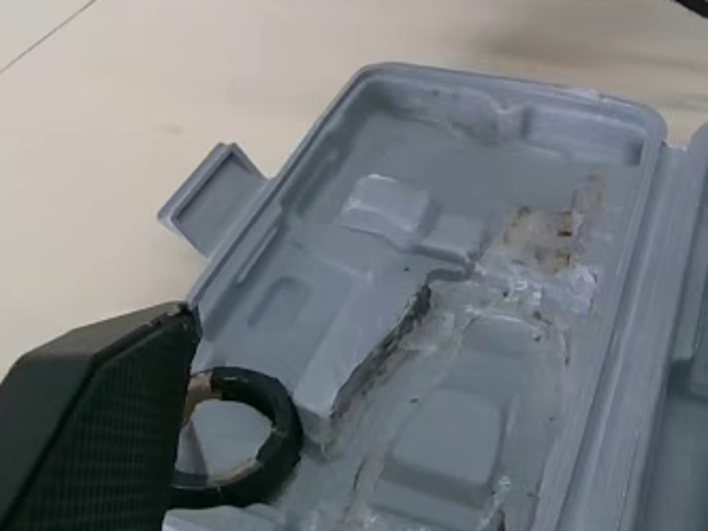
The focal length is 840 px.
What's the depth to the black tape roll seen at (282, 416)?

Depth: 22.5 centimeters.

Of the point at (246, 250) and the point at (593, 500), which is a longer way from the camera?

The point at (246, 250), it's more distant.

Tell me the distance from the viewpoint to the point at (214, 308).

About 25.3 centimeters from the camera.

Which is nearer to us in this shot, the point at (504, 41) or the point at (43, 495)?

The point at (43, 495), it seems.

camera to the point at (483, 459) distance pls

21.8 centimeters from the camera.

